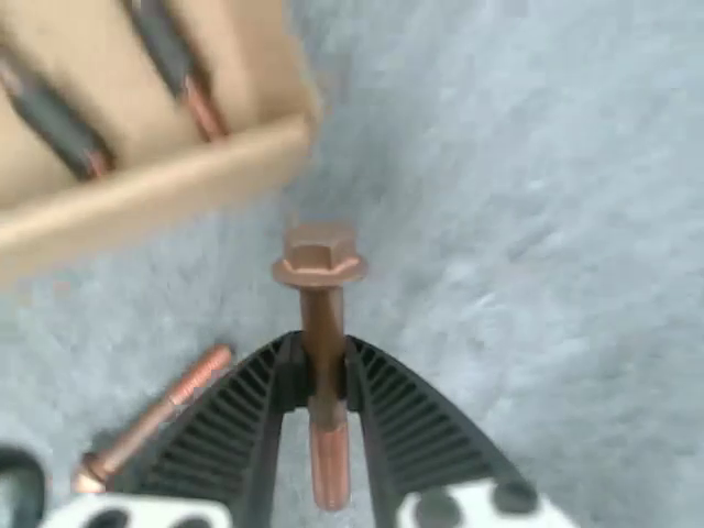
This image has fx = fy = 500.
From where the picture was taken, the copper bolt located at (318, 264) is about 0.116 m away.
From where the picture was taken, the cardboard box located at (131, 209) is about 0.159 m away.
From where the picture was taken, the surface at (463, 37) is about 0.242 m away.
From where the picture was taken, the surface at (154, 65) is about 0.201 m away.
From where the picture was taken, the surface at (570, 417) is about 0.247 m away.
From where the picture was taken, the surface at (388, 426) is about 0.094 m away.
